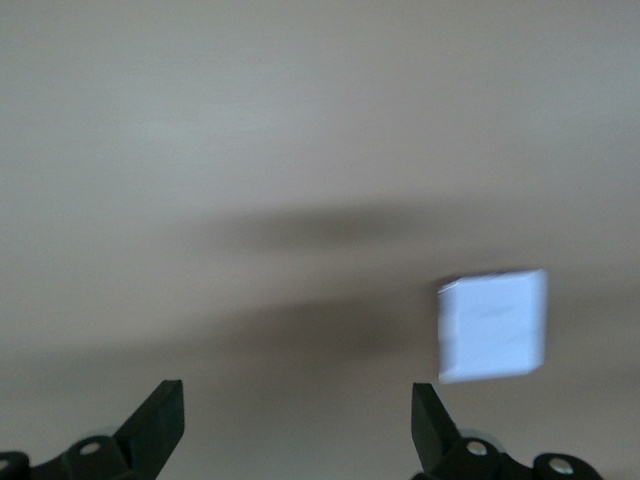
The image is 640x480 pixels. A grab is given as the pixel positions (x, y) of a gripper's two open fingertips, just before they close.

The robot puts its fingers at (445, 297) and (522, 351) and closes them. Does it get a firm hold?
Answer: No

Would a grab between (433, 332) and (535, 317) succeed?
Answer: Yes

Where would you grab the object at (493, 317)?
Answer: [[431, 292], [534, 271]]

